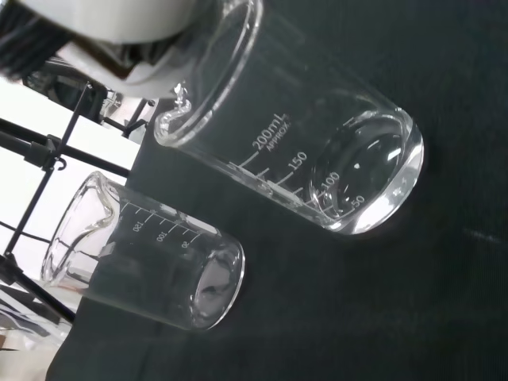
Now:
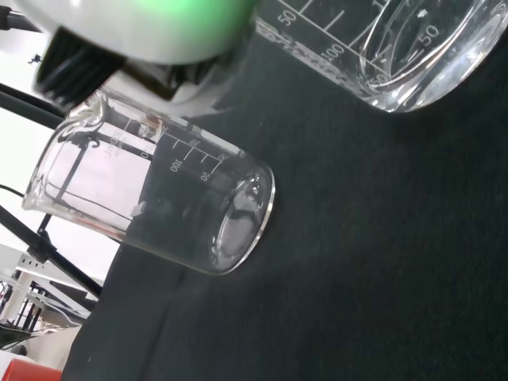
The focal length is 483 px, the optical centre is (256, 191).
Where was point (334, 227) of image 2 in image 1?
[292, 312]
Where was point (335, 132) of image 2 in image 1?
[294, 228]
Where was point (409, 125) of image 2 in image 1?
[348, 243]
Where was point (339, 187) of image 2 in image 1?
[296, 278]
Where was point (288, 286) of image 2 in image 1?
[256, 354]
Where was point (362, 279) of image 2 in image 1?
[312, 360]
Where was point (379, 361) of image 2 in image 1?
out of view
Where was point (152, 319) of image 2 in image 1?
[132, 359]
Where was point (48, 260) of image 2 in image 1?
[15, 282]
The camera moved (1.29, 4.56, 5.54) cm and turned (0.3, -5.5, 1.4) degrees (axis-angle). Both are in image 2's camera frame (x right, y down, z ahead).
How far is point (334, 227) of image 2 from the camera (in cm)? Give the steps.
Match in image 1: (292, 312)
Lens distortion: small
Corrected for the turn = (292, 312) rotated by (-0.3, 5.5, -1.4) degrees = (342, 315)
Disparity in y = 315 - 227 = 88 px
Pixels from centre = 315 - 191 = 124 px
Depth = (focal length · move down - pixels from centre · move ahead) / disparity = (483 · 4.56 - 124 · 5.54) / 88 = (2202.48 - 686.96) / 88 = 1515.52 / 88 = 17.2 cm
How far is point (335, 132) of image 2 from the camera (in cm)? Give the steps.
Match in image 1: (294, 228)
Lens distortion: small
Corrected for the turn = (294, 228) rotated by (-0.3, 5.5, -1.4) degrees = (342, 229)
Disparity in y = 229 - 132 = 97 px
Pixels from centre = 229 - 191 = 38 px
Depth = (focal length · move down - pixels from centre · move ahead) / disparity = (483 · 4.56 - 38 · 5.54) / 97 = (2202.48 - 210.52) / 97 = 1991.96 / 97 = 20.5 cm
